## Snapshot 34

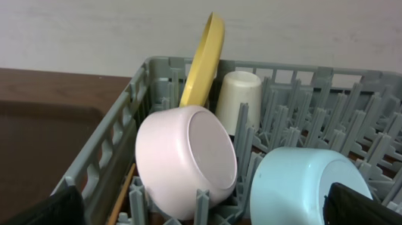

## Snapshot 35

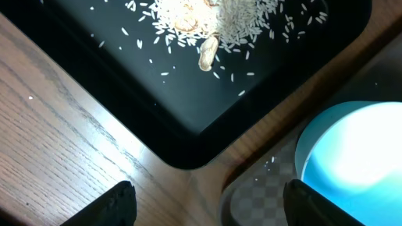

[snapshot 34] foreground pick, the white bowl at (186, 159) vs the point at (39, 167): The white bowl at (186, 159).
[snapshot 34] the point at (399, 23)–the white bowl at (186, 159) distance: 0.597 m.
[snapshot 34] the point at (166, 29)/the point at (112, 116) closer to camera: The point at (112, 116).
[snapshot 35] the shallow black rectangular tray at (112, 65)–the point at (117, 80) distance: 0.013 m.
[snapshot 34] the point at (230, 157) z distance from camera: 0.261 m.
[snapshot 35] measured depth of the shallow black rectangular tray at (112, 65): 0.210 m.
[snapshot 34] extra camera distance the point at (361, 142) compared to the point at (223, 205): 0.110 m.
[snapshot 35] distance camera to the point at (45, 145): 0.235 m.
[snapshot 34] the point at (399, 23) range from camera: 0.532 m.
